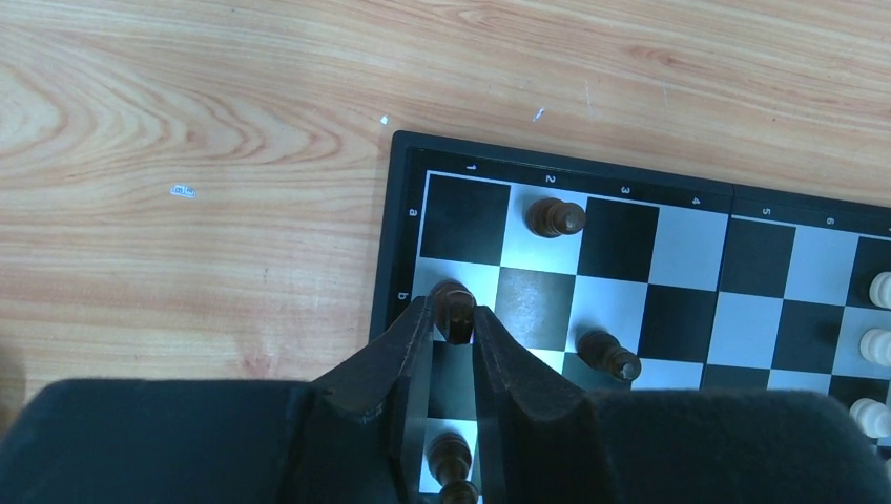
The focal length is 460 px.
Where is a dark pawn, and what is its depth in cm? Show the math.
Location: (604, 356)
Opposite edges: (583, 336), (634, 379)
Size in the image = √((634 − 583)² + (379 − 336)²) = 67 px
Physical size ≈ 2.6 cm
Depth = focal length × physical size / size in the image = 460 × 2.6 / 67 = 17.9 cm
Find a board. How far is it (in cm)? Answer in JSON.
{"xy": [719, 270], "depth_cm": 19.0}
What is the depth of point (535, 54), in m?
0.187
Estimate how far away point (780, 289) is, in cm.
19.5
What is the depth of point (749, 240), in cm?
19.1
